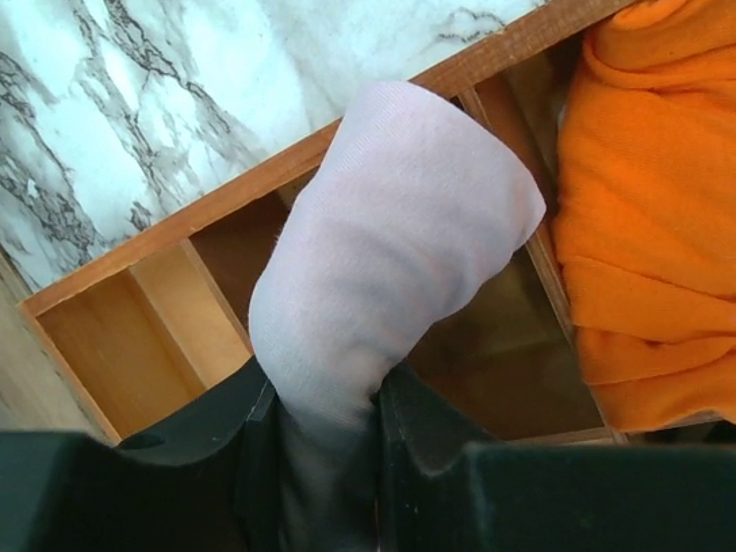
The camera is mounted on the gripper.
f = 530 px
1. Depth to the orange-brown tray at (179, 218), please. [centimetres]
The orange-brown tray at (179, 218) sits about 14.1 cm away.
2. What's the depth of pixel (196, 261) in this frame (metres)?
Depth: 0.144 m.
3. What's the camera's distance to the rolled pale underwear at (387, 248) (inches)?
3.6 in or so.
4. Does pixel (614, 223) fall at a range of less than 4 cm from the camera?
No
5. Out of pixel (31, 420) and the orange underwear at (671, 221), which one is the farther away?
I'd go with pixel (31, 420).
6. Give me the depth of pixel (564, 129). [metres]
That's 0.118 m.
